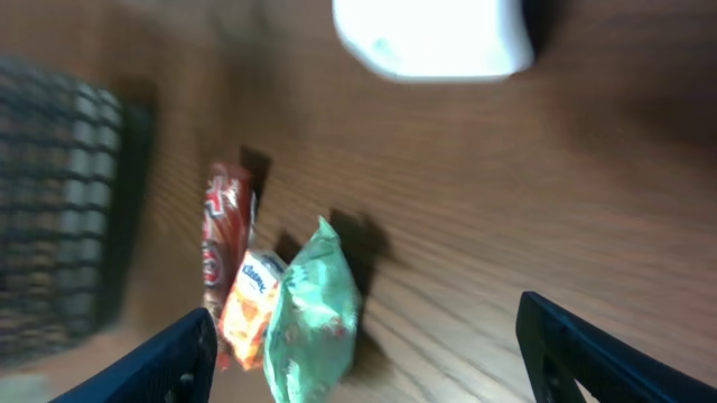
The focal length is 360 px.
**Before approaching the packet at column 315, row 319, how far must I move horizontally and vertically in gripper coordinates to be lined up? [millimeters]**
24 mm left, 84 mm down

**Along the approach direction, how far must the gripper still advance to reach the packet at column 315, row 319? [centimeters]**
9.5 cm

